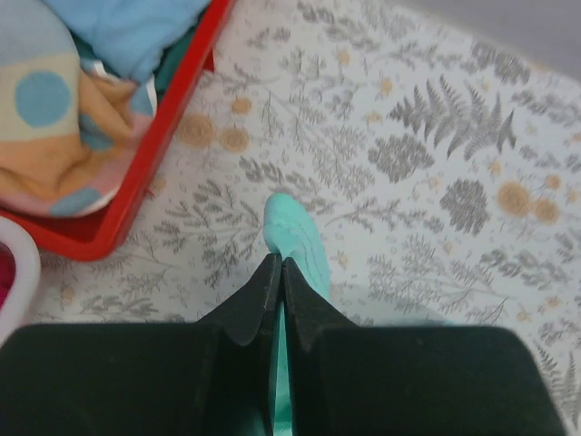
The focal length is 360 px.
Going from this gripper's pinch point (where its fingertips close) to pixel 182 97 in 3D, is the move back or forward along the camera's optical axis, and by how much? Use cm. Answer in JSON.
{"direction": "forward", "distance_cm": 14.1}

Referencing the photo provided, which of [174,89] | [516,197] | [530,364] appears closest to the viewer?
[530,364]

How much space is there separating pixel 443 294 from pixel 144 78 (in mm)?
352

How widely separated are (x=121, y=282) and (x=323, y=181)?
22.2 centimetres

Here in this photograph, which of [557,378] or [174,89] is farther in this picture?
[557,378]

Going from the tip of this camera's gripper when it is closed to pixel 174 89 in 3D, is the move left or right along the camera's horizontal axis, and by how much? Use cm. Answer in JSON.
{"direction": "left", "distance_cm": 8.8}

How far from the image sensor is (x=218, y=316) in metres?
0.083

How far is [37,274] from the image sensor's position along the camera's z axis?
0.228 metres

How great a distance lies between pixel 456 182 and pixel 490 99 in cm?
11.7

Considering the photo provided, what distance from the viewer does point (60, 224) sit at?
30.5 centimetres

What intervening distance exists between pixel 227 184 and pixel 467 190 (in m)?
0.262

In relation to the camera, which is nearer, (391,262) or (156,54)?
(156,54)

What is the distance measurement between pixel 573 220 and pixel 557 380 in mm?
176

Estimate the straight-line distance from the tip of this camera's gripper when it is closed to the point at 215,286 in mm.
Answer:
207

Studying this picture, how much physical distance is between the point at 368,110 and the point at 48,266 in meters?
0.359

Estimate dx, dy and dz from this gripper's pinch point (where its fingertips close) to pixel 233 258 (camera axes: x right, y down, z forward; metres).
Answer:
(-0.047, 0.018, 0.199)

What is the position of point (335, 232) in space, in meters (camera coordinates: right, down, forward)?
(0.053, 0.012, 0.365)

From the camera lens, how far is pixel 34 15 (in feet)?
0.890

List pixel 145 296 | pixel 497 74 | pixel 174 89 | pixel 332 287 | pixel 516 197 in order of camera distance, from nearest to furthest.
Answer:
pixel 174 89
pixel 145 296
pixel 332 287
pixel 516 197
pixel 497 74

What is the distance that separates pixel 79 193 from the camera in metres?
0.298

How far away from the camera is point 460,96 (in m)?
0.412

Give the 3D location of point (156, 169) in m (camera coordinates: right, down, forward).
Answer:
(-0.123, -0.050, 0.345)

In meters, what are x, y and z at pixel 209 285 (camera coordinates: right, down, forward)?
(-0.071, 0.062, 0.341)

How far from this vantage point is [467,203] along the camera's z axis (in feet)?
1.278

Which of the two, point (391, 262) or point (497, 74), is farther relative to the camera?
point (497, 74)

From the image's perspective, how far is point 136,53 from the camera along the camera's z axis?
0.291 metres

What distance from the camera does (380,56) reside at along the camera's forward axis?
1.340 feet
